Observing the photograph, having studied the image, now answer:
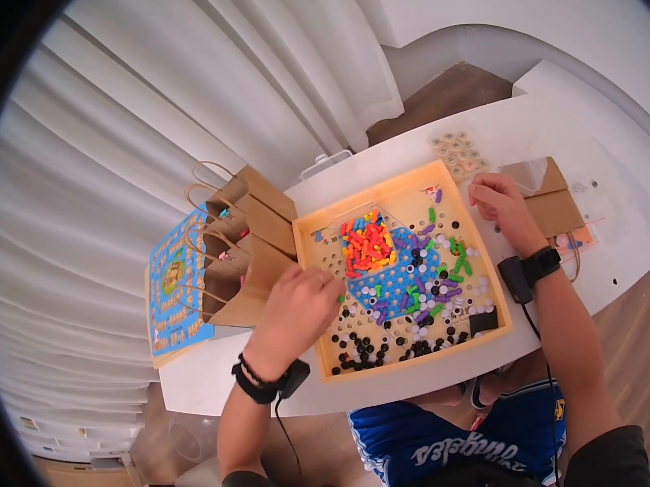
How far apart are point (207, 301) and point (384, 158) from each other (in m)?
0.417

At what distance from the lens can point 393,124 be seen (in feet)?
4.276

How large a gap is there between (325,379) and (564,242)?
453 millimetres

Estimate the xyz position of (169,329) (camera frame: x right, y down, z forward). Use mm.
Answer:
(-337, 174, 436)

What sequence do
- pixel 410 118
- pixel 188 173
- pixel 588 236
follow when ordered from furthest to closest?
pixel 410 118 → pixel 188 173 → pixel 588 236

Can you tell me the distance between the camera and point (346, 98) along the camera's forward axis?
860 mm

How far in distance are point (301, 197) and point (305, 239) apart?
104mm

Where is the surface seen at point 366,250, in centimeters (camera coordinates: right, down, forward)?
(6.9, 1.1, 41.0)

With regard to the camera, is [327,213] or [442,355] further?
[327,213]

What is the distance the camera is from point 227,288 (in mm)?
414

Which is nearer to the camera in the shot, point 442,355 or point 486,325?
point 442,355

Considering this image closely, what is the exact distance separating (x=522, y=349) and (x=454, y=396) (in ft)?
1.895

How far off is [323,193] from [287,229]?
0.115 metres

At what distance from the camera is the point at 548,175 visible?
0.296 metres

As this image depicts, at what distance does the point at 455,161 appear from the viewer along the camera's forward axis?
0.381 meters

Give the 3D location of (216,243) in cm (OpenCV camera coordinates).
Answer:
(-18.7, -0.2, 40.2)

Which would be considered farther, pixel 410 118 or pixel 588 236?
pixel 410 118

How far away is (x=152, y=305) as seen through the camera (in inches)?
19.46

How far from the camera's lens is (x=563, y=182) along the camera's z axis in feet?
0.928

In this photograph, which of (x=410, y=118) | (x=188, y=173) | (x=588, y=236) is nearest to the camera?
(x=588, y=236)

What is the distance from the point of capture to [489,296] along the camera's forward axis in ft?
0.994

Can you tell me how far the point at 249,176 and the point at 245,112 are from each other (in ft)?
1.471

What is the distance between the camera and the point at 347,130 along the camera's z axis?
96.0cm
